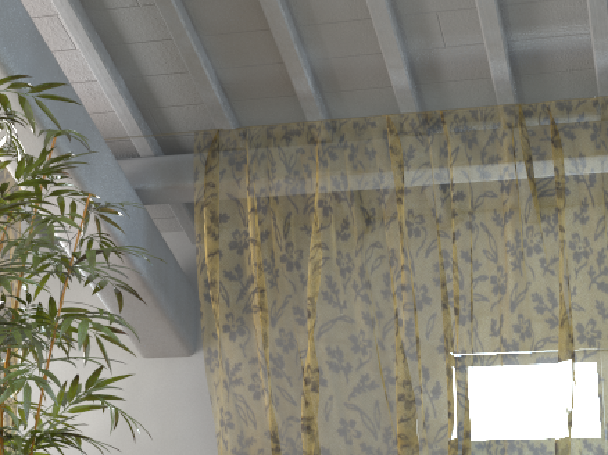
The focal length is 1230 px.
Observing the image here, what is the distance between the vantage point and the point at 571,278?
1091 centimetres

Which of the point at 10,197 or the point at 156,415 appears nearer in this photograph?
the point at 10,197

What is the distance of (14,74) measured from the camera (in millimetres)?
4704

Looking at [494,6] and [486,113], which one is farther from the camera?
[486,113]

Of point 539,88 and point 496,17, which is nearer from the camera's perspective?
point 496,17

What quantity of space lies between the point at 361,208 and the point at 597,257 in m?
2.38

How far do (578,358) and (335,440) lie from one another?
2344 millimetres

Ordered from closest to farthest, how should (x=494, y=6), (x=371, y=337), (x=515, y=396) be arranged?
1. (x=494, y=6)
2. (x=515, y=396)
3. (x=371, y=337)

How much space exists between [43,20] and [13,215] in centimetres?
111

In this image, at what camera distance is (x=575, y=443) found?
10.1 m

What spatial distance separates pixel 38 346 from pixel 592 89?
252 centimetres

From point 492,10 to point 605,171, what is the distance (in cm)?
619

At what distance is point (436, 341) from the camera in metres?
11.4

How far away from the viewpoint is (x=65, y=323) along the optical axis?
4.00 meters

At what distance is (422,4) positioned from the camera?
16.1ft

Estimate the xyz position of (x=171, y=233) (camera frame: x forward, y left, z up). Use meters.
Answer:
(6.41, 0.68, -0.03)

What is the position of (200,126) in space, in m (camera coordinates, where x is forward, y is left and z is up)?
(5.70, 0.47, 0.46)

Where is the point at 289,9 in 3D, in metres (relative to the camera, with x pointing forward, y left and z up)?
(5.02, 0.06, 0.89)

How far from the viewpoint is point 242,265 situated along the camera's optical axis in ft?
40.7

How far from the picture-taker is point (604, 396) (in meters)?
10.6

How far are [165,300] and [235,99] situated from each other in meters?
1.07

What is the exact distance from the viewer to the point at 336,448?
11.3 m

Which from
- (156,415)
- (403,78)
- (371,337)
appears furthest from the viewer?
(371,337)
